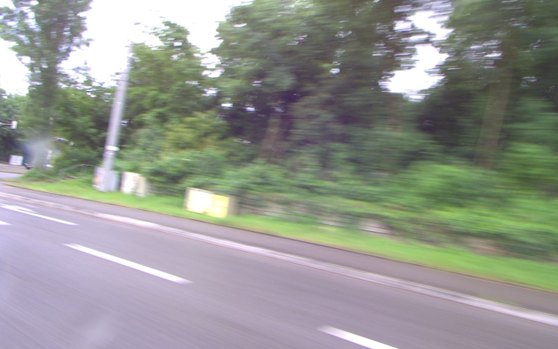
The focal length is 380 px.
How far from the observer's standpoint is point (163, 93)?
3044 cm

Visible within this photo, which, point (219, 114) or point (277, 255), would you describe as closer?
point (277, 255)

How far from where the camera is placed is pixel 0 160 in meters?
66.6

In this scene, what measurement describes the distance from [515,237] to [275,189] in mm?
8818

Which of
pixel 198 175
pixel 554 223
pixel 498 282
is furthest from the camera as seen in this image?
pixel 198 175

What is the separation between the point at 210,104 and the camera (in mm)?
25006

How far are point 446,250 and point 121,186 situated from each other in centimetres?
1844

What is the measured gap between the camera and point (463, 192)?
11477 millimetres

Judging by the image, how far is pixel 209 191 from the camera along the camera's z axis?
684 inches

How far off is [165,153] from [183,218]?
9.01 metres

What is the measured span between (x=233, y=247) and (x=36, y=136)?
83.7 feet

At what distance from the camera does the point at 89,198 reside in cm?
1822

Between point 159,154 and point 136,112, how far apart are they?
1007 centimetres

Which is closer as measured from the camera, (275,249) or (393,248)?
(275,249)

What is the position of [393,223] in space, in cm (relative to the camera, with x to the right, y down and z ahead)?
(371, 153, 1179)

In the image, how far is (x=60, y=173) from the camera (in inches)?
1183

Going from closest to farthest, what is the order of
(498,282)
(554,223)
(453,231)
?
1. (498,282)
2. (554,223)
3. (453,231)

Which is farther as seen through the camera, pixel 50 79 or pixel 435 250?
pixel 50 79

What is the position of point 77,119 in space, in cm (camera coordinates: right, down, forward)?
(-1593, -414, 3172)

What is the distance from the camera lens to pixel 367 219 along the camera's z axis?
41.2 ft

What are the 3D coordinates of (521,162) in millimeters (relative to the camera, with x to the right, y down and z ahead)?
(7378, -363, 10877)

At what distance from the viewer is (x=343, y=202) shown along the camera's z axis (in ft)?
43.6

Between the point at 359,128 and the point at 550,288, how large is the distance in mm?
10903
